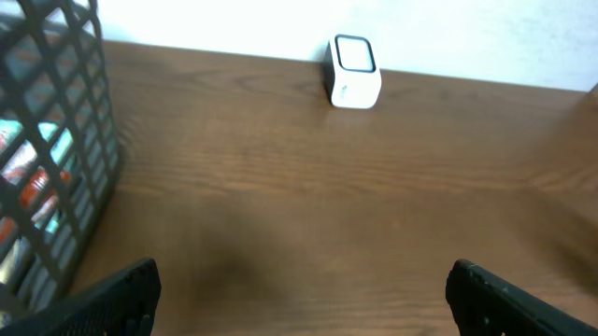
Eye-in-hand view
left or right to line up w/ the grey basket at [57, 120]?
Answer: Hmm, left.
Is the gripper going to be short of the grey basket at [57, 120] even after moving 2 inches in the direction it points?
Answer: yes
